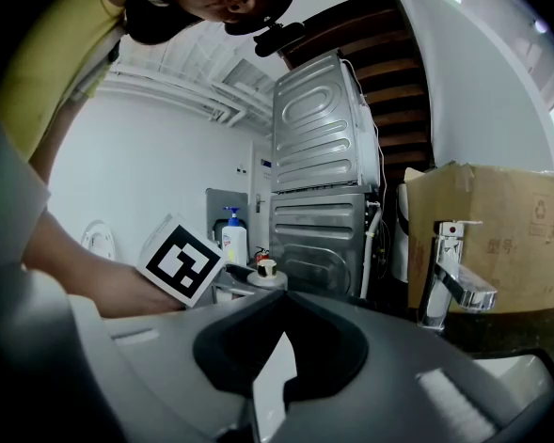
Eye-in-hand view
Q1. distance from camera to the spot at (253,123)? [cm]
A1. 233.4

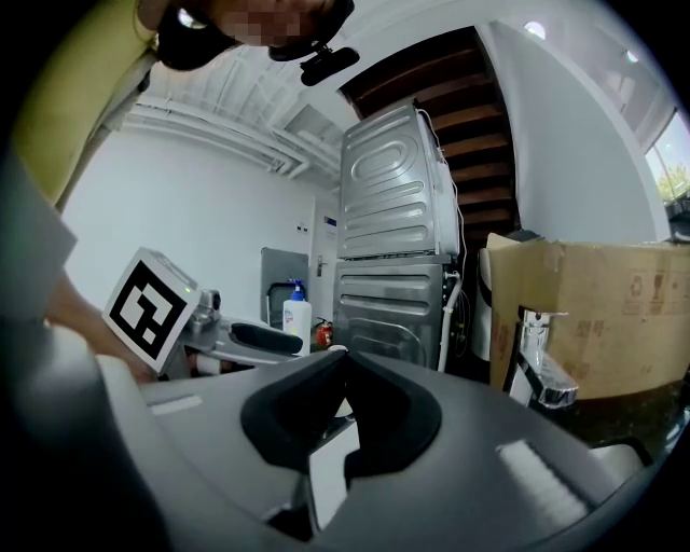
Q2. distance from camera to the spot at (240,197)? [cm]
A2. 166.9

